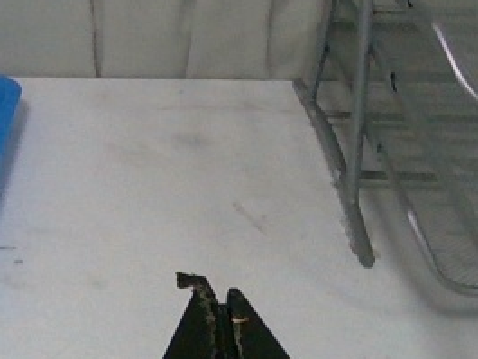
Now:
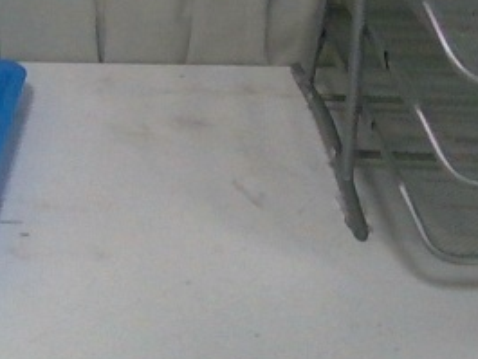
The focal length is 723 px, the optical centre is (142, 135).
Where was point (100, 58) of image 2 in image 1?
[97, 73]
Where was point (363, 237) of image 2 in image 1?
[369, 263]
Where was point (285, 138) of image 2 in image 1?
[288, 157]
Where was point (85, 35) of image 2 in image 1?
[82, 49]
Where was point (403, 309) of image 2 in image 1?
[411, 342]
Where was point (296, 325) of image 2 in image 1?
out of view
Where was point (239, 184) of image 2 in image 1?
[240, 207]
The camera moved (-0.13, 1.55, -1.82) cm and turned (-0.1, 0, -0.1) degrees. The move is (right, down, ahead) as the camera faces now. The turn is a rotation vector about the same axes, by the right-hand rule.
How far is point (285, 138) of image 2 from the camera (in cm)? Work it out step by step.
In image 1: (288, 157)
Lens distortion: small
With the camera's turn undone = (288, 157) rotated by (0.1, 0, 0.1) degrees = (288, 156)
Shift in y = 156 - 138 = 18 px
Pixels from centre = 156 - 135 = 21 px
Depth = (focal length * move down - pixels from centre * move ahead) / shift = (723 * 1.55 - 21 * (-1.82)) / 18 = (1120.65 - (-38.22)) / 18 = 1158.87 / 18 = 64.4 cm
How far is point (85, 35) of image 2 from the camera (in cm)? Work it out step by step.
In image 1: (82, 49)
Lens distortion: small
With the camera's turn undone = (82, 49) rotated by (0.1, 0, 0.1) degrees = (82, 48)
Shift in y = 48 - 35 = 13 px
Pixels from centre = 48 - 135 = -87 px
Depth = (focal length * move down - pixels from centre * move ahead) / shift = (723 * 1.55 - (-87) * (-1.82)) / 13 = (1120.65 - 158.34) / 13 = 962.31 / 13 = 74.0 cm
